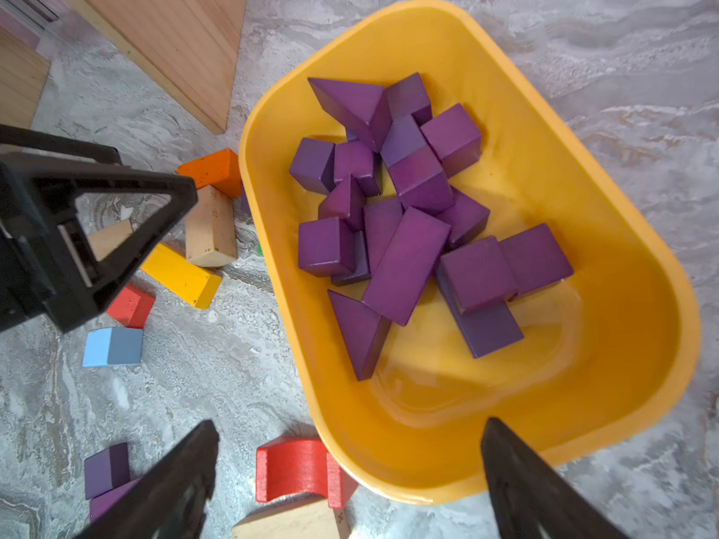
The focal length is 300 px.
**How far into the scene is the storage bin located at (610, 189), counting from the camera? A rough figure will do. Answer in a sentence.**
Relative to the camera, the storage bin located at (610, 189) sits at a depth of 5 in.

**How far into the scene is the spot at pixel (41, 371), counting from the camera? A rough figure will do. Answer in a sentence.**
Relative to the camera, the spot at pixel (41, 371) sits at a depth of 12 in.

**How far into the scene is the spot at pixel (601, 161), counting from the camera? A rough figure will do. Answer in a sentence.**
Relative to the camera, the spot at pixel (601, 161) sits at a depth of 8 in.

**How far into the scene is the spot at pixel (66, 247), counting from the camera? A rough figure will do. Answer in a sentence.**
Relative to the camera, the spot at pixel (66, 247) sits at a depth of 5 in.

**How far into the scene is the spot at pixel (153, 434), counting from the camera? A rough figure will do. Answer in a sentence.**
Relative to the camera, the spot at pixel (153, 434) sits at a depth of 10 in.

